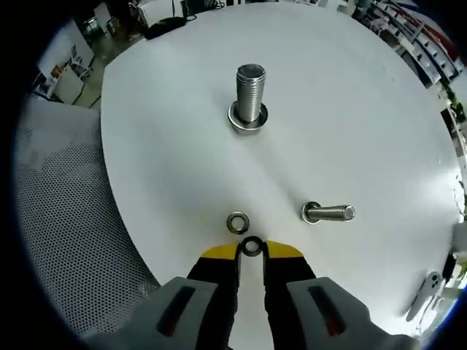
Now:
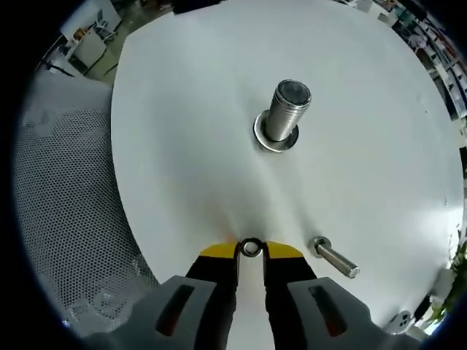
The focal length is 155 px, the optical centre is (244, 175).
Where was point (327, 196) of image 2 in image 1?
[309, 165]
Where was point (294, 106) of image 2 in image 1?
[253, 79]
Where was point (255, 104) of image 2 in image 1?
[226, 98]
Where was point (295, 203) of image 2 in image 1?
[279, 175]
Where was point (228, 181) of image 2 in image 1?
[213, 166]
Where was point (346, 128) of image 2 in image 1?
[313, 105]
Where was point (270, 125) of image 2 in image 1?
[241, 109]
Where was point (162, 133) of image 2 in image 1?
[148, 137]
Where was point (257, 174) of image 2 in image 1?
[238, 156]
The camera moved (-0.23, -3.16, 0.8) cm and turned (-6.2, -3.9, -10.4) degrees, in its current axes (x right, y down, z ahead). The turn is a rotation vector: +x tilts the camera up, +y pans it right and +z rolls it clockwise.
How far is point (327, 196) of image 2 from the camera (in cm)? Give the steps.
In image 1: (309, 165)
Lens distortion: too large to triangulate
Depth by eye: about 12.7 cm
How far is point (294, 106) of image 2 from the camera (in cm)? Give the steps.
In image 1: (253, 79)
Lens distortion: too large to triangulate
Depth by eye: about 6.7 cm
